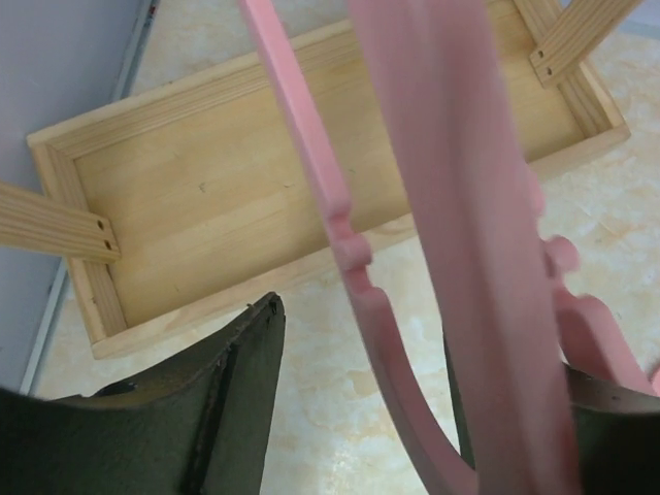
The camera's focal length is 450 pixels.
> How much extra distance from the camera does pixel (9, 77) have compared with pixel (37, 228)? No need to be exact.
2 inches
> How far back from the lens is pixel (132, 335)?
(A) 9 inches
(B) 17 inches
(B)
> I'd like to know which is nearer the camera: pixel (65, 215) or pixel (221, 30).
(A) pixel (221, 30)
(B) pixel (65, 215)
(B)
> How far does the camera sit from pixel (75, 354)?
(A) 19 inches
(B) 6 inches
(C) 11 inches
(A)
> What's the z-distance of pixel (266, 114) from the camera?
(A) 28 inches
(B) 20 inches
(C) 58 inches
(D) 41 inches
(B)
